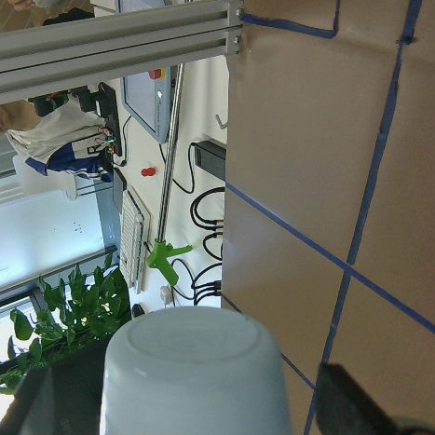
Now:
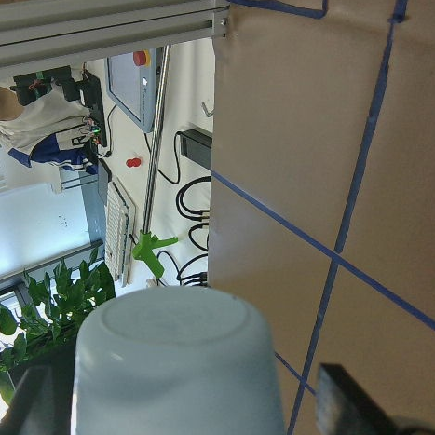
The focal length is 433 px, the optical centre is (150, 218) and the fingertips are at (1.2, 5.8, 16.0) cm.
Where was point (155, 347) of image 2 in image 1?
[174, 364]
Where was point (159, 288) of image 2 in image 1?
[177, 308]
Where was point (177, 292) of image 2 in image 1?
[194, 313]
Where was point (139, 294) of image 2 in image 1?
[159, 314]
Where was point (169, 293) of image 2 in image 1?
[187, 314]
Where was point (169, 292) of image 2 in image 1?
[186, 313]
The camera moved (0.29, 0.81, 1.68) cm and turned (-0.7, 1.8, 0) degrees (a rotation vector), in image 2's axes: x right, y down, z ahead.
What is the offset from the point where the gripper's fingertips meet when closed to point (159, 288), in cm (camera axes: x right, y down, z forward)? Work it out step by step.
Same point in image 1: (177, 308)
Lens distortion: small
Corrected for the turn = (177, 308) rotated by (0.7, -1.8, 0) degrees = (163, 302)
Parallax in y = 302 - 288 = 14 px
Pixels from centre = 302 - 218 = 84 px
Depth = (focal length * move down - pixels from centre * move ahead) / parallax = (433 * 0.81 - 84 * 1.68) / 14 = (350.73 - 141.12) / 14 = 209.61 / 14 = 15.0 cm
Right of the camera = (x - centre x) * depth / focal length = (159 - 150) * 15.0 / 433 = 0.3 cm
Down from the camera = (y - centre y) * depth / focal length = (288 - 218) * 15.0 / 433 = 2.4 cm
Offset = (right, down, depth) - fingertips = (0.3, 2.4, 15.0) - (1.2, 5.8, 16.0) = (-0.9, -3.4, -1.0) cm
Is that point where the fingertips would close? no
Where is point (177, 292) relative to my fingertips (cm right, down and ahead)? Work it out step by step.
Same point in image 1: (194, 313)
Lens distortion: small
Corrected for the turn = (194, 313) rotated by (0.7, -1.8, 0) degrees = (180, 307)
Parallax in y = 307 - 292 = 15 px
Pixels from centre = 307 - 218 = 89 px
Depth = (focal length * move down - pixels from centre * move ahead) / parallax = (433 * 0.81 - 89 * 1.68) / 15 = (350.73 - 149.52) / 15 = 201.21 / 15 = 13.4 cm
Right of the camera = (x - centre x) * depth / focal length = (177 - 150) * 13.4 / 433 = 0.8 cm
Down from the camera = (y - centre y) * depth / focal length = (292 - 218) * 13.4 / 433 = 2.3 cm
Offset = (right, down, depth) - fingertips = (0.8, 2.3, 13.4) - (1.2, 5.8, 16.0) = (-0.4, -3.5, -2.6) cm
Is that point where the fingertips would close? no
